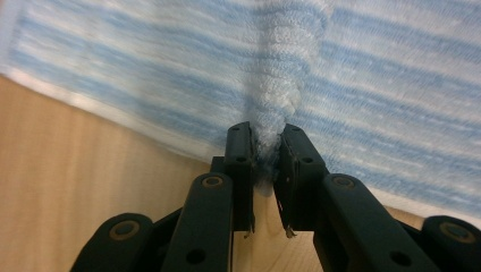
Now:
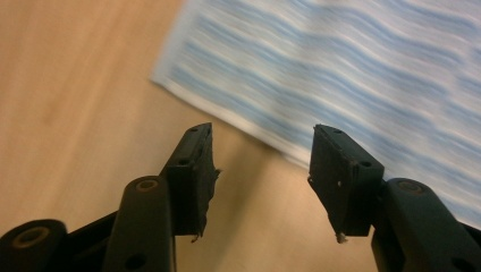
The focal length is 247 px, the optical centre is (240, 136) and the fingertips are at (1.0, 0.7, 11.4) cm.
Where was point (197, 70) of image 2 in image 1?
[39, 51]
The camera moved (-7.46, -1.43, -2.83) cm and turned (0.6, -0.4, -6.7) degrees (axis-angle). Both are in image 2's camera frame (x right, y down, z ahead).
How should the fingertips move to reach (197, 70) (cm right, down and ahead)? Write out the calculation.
Same point in image 1: (39, 51)
Lens distortion: small
Without the rotation = (39, 51) rotated by (-0.6, 0.4, 6.7) degrees = (54, 32)
Parallax in x = 54 - 197 = -143 px
Pixels from centre = 54 - 240 = -186 px
Depth = (focal length × move right - pixels from centre × move ahead) / parallax = (247 × (-7.46) - (-186) × (-2.83)) / (-143) = (-1842.62 - 526.38) / (-143) = -2369 / (-143) = 16.6 cm
Right of the camera = (x - centre x) × depth / focal length = (197 - 240) × 16.6 / 247 = -2.9 cm
Down from the camera = (y - centre y) × depth / focal length = (70 - 136) × 16.6 / 247 = -4.4 cm
From the fingertips = (right, down, depth) - fingertips = (-2.9, -4.4, 16.6) - (1.0, 0.7, 11.4) = (-3.9, -5.1, 5.2) cm
Between the fingers? no
